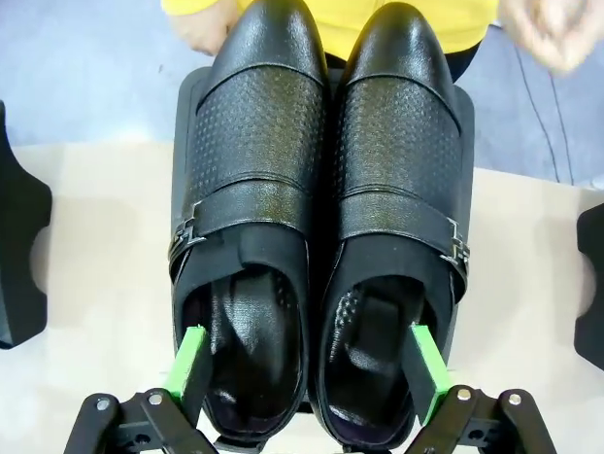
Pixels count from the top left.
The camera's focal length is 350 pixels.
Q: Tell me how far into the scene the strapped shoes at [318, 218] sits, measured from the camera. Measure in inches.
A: 6.3 inches.
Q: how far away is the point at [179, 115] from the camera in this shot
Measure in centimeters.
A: 22.9 centimeters.
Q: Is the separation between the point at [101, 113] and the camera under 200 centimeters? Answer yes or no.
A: Yes.
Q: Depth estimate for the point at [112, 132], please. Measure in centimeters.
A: 124.9 centimeters.
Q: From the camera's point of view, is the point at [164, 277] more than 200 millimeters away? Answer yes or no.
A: Yes.
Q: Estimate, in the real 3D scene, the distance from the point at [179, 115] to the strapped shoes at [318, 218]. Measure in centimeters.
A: 13.8 centimeters.
